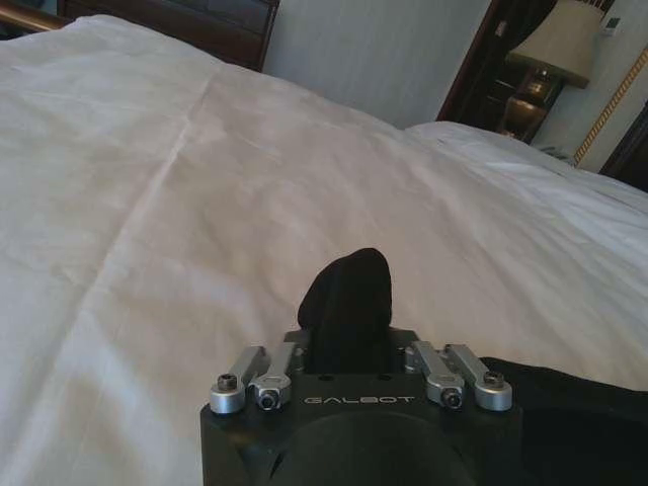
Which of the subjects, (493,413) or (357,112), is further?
(357,112)

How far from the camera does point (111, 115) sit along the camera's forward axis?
1.407ft

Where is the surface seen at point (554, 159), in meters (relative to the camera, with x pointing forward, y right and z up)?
(1.279, 0.735, 0.288)

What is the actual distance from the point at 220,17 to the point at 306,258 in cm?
253.9

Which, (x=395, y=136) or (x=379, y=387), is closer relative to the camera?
(x=379, y=387)

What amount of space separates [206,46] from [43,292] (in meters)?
2.621

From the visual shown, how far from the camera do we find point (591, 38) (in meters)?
1.915

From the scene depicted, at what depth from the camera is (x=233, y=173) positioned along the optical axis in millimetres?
402

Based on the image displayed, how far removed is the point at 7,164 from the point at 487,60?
3.472 meters

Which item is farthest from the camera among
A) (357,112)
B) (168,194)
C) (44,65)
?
(357,112)

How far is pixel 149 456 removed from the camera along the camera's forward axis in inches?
5.72

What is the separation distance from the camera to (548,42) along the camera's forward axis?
1946mm

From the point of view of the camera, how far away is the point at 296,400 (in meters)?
0.131

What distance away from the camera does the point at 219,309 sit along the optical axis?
0.221 metres

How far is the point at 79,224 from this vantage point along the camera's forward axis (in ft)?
0.771

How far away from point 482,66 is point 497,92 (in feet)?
0.782

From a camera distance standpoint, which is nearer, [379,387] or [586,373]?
[379,387]

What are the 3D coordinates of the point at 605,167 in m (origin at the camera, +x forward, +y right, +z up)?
(1.849, 1.305, 0.379)

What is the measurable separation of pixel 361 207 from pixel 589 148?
2064 mm

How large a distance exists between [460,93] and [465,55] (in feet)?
1.022

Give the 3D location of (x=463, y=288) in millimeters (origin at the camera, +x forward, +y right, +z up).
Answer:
(378, 130, -37)

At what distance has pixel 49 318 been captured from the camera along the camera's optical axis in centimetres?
17.3

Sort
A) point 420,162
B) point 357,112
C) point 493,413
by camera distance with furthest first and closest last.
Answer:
1. point 357,112
2. point 420,162
3. point 493,413
